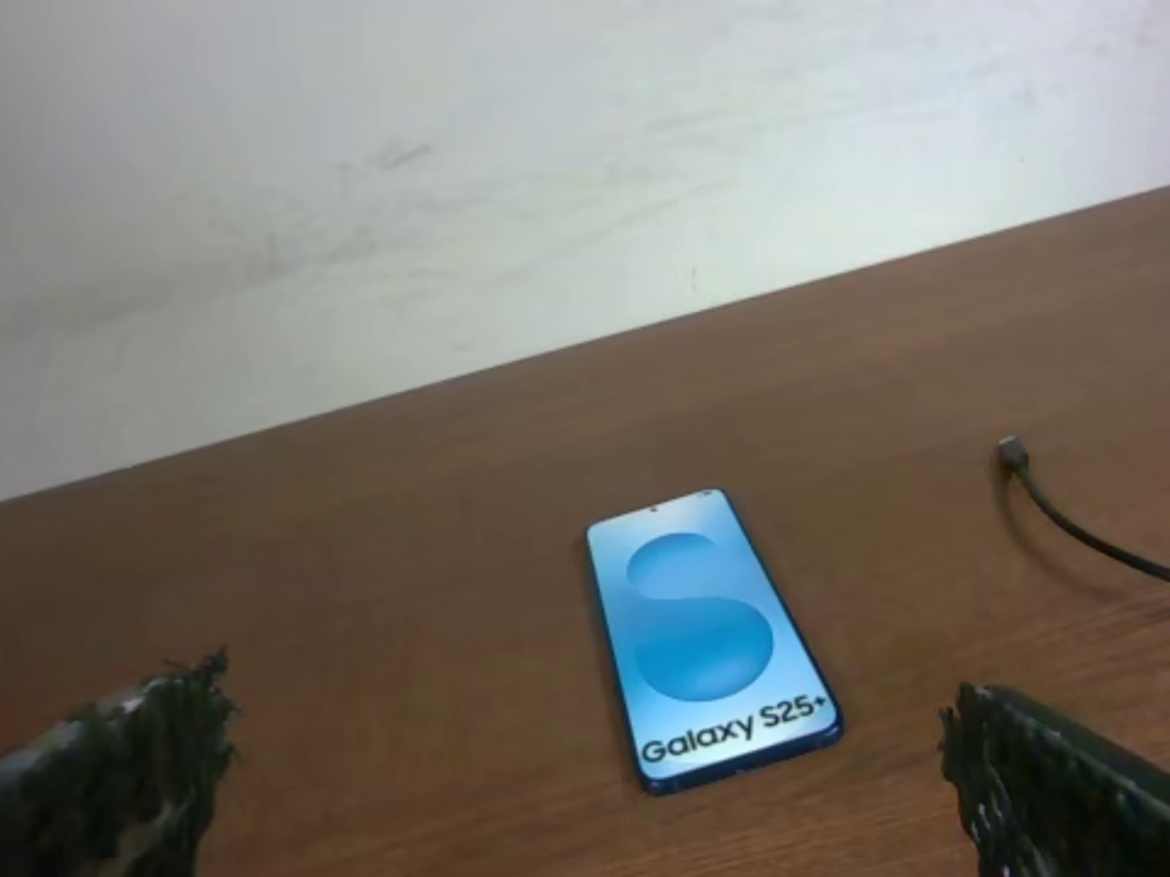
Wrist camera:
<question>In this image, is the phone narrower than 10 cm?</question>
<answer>yes</answer>
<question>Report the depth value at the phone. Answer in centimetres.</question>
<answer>~29.7 cm</answer>
